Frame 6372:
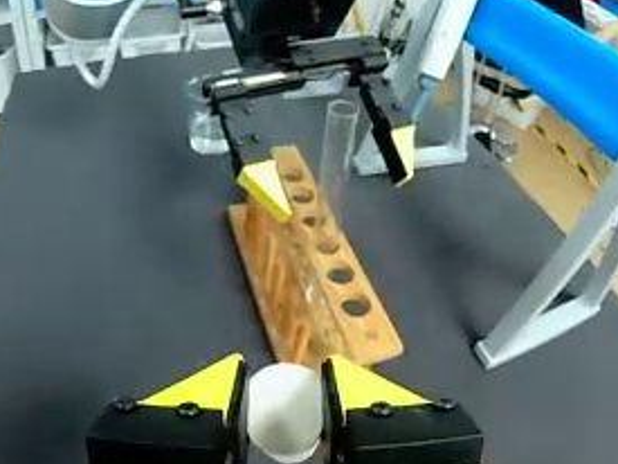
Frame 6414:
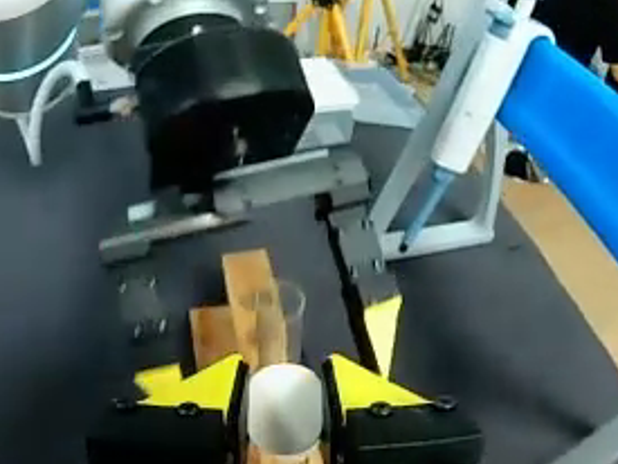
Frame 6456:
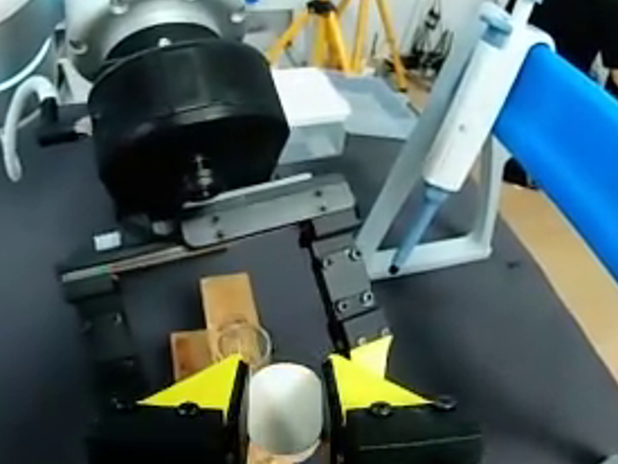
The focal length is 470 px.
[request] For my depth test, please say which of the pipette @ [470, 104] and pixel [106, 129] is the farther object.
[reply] The pipette @ [470, 104]
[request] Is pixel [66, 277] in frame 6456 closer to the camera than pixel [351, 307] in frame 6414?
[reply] Yep
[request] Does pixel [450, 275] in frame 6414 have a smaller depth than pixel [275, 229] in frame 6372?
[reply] Nope
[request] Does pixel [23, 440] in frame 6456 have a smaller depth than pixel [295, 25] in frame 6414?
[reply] Yep
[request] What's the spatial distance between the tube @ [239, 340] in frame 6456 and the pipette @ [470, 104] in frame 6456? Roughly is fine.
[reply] 213 millimetres
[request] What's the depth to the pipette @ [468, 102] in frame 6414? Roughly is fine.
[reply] 303 millimetres
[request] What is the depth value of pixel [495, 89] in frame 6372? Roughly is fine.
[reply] 1831 millimetres
